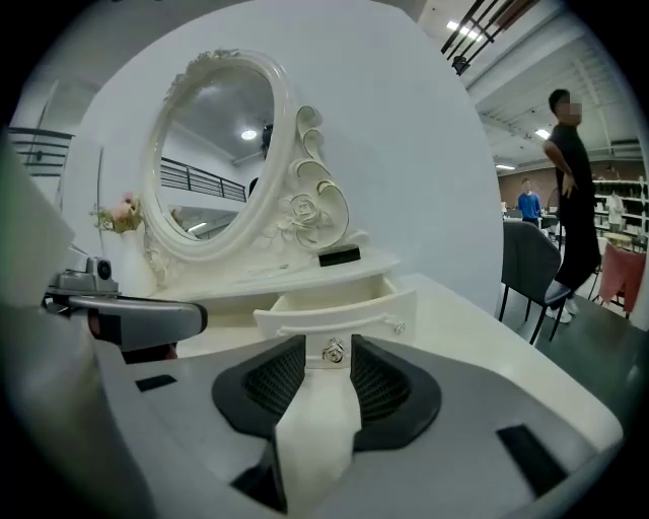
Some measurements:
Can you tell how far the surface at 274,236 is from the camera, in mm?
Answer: ~312 mm
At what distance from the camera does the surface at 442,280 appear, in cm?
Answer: ~35.0 cm
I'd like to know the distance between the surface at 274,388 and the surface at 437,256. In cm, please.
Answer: ~41.8 cm
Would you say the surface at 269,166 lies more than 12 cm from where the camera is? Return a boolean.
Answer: true
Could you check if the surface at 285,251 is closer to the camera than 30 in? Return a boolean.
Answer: true
